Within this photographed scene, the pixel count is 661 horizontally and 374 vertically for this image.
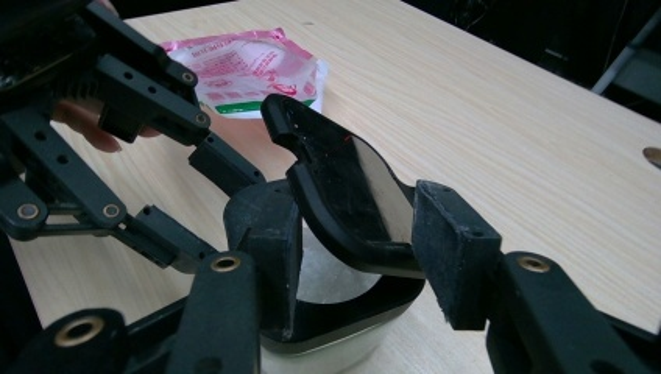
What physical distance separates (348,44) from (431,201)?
41.1 cm

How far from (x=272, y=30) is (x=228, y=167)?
309mm

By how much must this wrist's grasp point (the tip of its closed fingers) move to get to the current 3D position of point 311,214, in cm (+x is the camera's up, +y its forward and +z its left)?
(-0.1, -2.2, 1.4)

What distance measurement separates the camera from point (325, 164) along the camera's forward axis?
11.3cm

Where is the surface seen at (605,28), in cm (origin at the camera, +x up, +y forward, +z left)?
(65.4, 139.2, -114.0)

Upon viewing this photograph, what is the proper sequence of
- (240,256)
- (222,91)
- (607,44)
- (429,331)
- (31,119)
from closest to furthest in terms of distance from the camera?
1. (240,256)
2. (31,119)
3. (429,331)
4. (222,91)
5. (607,44)

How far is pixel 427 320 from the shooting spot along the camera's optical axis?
8.23 inches

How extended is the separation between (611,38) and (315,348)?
184.4 centimetres

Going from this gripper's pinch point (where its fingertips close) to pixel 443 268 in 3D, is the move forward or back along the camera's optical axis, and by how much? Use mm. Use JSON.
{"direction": "back", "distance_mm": 31}

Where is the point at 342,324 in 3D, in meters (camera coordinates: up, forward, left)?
(-0.051, 0.125, -0.005)

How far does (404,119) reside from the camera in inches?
13.77

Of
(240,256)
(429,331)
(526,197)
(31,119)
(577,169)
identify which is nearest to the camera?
(240,256)

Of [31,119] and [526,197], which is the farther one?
[526,197]

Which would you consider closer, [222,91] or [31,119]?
[31,119]

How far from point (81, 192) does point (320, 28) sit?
1.390ft

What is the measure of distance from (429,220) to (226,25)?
1.467ft

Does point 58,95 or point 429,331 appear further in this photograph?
point 429,331

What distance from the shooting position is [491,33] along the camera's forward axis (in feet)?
5.664

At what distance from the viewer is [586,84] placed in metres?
1.528

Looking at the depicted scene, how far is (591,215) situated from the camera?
11.44 inches

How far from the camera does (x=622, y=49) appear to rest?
1.355 meters

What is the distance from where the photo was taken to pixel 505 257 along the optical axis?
0.228 feet

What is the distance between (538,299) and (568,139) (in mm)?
388

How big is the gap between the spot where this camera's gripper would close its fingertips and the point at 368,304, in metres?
0.044

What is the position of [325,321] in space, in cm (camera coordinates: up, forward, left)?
(-5.0, 12.4, 0.2)

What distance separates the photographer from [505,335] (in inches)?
2.68

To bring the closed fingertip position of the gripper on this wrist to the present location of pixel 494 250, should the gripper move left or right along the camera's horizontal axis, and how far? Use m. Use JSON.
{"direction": "right", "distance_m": 0.026}
